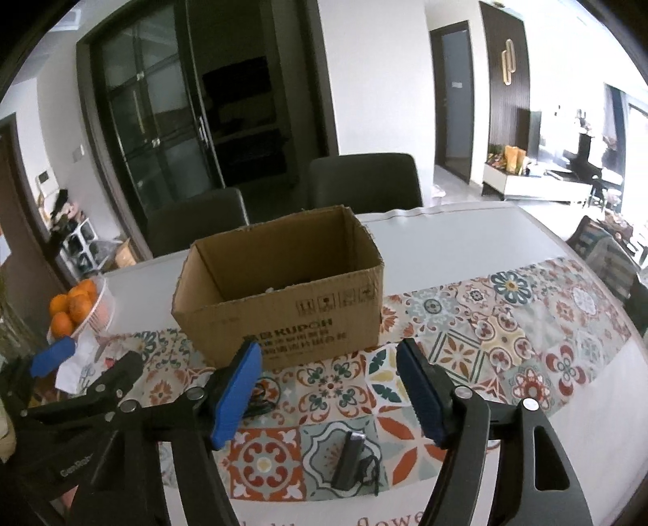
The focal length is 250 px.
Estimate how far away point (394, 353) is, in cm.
33.0
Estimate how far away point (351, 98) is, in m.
1.068
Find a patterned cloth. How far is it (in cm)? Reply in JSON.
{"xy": [536, 331], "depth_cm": 30.2}
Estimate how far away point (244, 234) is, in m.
0.340
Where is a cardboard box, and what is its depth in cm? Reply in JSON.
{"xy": [320, 261], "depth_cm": 40.2}
